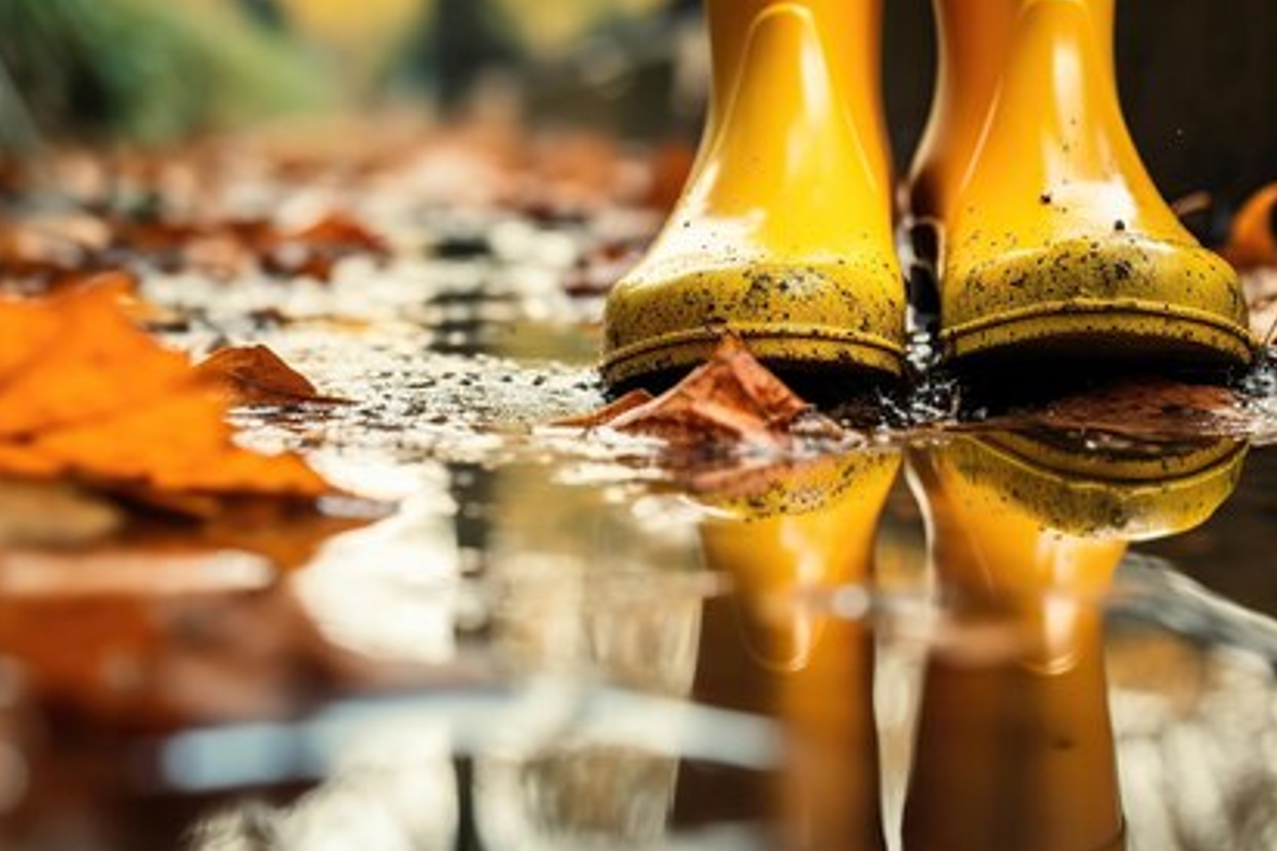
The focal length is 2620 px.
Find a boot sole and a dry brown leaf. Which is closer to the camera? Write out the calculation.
Boot sole: at (765, 349), depth: about 82.0 cm
Dry brown leaf: at (63, 399), depth: about 61.6 cm
Comparison: 61.6 < 82.0
Closer to the camera: dry brown leaf
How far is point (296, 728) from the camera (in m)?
0.512
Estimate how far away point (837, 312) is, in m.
0.825
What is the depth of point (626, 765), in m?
0.511
